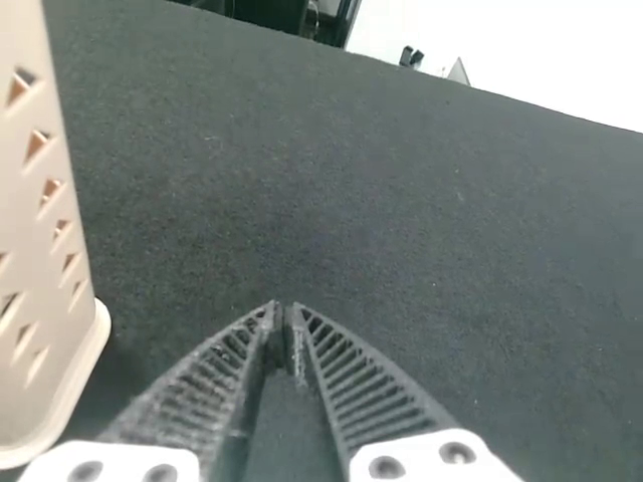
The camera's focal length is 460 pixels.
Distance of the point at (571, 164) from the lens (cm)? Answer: ~40.5 cm.
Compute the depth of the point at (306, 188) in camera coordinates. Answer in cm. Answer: ~30.1 cm.
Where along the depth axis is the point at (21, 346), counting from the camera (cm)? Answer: ~13.5 cm.
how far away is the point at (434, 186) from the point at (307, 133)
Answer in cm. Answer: ~10.2 cm.
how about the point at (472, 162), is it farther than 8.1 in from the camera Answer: Yes.
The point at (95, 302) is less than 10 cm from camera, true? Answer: No.
